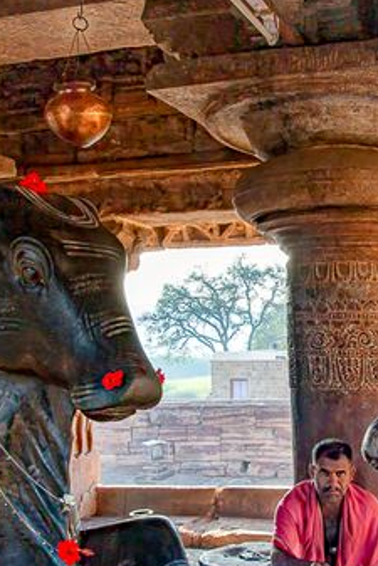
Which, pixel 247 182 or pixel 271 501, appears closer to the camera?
pixel 247 182

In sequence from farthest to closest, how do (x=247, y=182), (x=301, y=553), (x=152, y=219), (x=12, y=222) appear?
(x=152, y=219), (x=247, y=182), (x=301, y=553), (x=12, y=222)

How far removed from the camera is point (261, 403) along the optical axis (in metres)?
21.8

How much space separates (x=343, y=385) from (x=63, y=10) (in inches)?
91.6

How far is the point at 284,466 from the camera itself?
60.9 feet

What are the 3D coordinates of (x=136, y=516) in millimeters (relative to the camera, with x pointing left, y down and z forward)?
(213, 946, 3489)

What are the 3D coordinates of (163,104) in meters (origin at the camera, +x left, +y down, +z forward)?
(0.19, -1.35, 7.02)

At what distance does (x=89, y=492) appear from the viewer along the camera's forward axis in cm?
853

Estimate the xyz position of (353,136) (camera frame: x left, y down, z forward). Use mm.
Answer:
(-825, -720, 4464)

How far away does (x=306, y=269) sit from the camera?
4.70 m

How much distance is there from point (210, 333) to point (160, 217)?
94.1 ft

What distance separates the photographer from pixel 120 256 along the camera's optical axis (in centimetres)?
284

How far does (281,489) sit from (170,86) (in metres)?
4.91

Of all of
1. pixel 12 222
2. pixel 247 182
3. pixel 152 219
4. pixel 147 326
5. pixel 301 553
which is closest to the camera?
pixel 12 222

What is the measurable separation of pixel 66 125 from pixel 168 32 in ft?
2.38

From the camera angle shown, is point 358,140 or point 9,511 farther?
point 358,140

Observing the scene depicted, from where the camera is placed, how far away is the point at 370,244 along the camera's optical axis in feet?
15.3

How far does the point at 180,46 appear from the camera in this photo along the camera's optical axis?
14.0 ft

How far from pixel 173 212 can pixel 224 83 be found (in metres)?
3.37

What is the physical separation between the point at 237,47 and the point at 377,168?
0.92m

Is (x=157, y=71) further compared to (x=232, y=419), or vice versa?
(x=232, y=419)

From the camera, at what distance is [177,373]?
5574 centimetres

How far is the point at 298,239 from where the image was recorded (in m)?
4.73
